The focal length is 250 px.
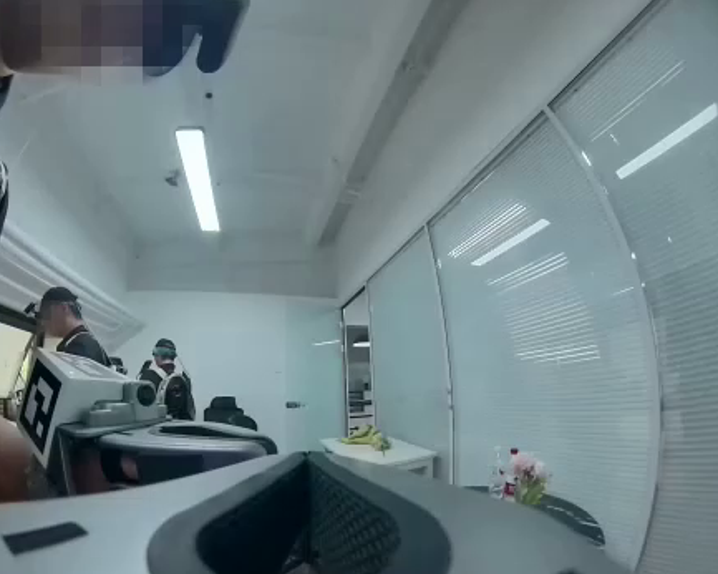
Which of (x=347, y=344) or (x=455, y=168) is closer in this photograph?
(x=455, y=168)

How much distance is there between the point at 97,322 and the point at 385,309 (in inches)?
139.94

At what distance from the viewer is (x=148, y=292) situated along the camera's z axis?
2.794 metres

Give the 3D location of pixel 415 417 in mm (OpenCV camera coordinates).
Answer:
(470, 989, 1797)

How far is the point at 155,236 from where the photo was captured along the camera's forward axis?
300.0cm

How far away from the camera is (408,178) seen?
89.96 inches

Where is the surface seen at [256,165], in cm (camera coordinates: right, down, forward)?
(-110.3, -142.4, 260.1)

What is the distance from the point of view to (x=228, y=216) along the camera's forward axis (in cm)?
322.8

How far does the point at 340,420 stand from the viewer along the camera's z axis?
3093 mm

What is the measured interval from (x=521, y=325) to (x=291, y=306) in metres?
2.954

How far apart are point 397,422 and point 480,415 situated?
35.93 inches

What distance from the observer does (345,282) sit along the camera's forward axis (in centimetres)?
363.3

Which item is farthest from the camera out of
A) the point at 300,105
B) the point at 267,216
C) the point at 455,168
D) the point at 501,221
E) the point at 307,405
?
the point at 267,216

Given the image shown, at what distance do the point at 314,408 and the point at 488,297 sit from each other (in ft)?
8.513

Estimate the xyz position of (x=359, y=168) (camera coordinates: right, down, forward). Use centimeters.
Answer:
(3.3, -144.8, 301.5)

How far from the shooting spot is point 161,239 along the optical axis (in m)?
3.113

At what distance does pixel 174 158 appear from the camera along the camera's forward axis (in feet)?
6.977

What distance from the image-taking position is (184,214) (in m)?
2.859

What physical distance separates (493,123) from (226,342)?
3.501 meters

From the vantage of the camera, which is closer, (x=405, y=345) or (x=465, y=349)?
(x=465, y=349)

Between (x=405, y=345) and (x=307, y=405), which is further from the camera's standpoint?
(x=307, y=405)

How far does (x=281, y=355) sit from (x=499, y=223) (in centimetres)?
287.9

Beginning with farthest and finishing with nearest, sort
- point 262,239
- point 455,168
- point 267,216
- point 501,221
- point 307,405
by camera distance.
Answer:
point 262,239 → point 267,216 → point 307,405 → point 455,168 → point 501,221
